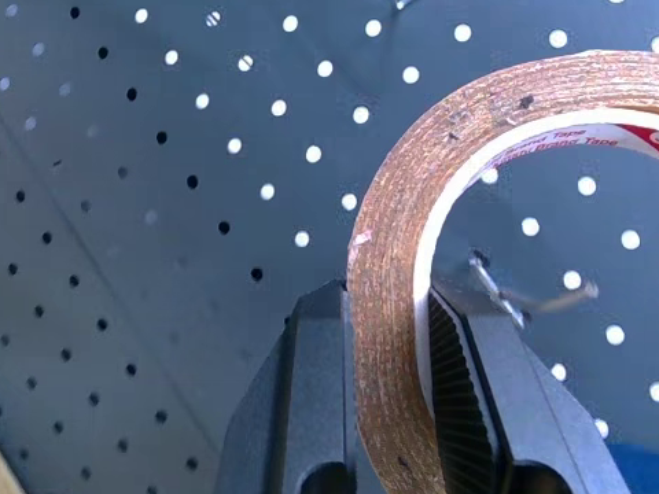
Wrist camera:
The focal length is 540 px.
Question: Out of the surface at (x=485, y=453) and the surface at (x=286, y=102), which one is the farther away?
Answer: That's the surface at (x=286, y=102).

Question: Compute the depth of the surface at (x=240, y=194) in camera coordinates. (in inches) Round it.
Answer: That's 9 inches.

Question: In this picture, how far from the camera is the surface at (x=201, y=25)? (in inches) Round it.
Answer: 9 inches from the camera.

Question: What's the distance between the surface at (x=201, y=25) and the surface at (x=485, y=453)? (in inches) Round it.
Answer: approx 8 inches

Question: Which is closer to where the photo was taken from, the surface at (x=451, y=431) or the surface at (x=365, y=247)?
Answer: The surface at (x=451, y=431) is the nearer one.

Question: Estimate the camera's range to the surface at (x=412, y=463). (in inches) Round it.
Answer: The depth is 4 inches.

